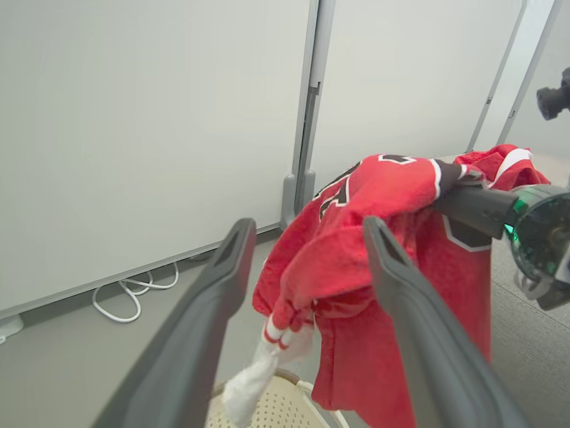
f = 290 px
Query: Which sits further from the lens, the spot at pixel [21, 378] or the jersey near [389, 190]?
Result: spot at pixel [21, 378]
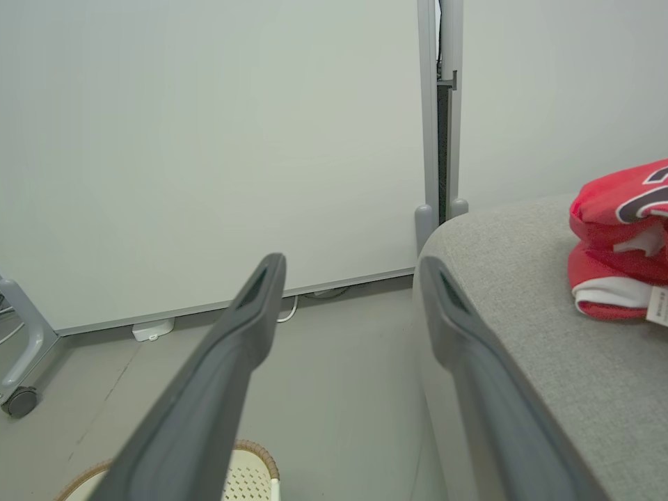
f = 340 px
Query: Which sits further from the lens, the spot at pixel [363, 358] or the seat near [538, 347]?
Result: spot at pixel [363, 358]
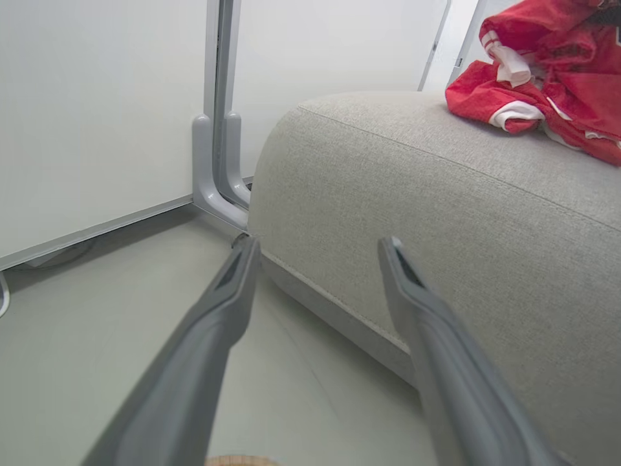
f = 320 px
Query: Which sits further from the lens, the clothing near [561, 83] or the spot at pixel [85, 103]?
Result: spot at pixel [85, 103]
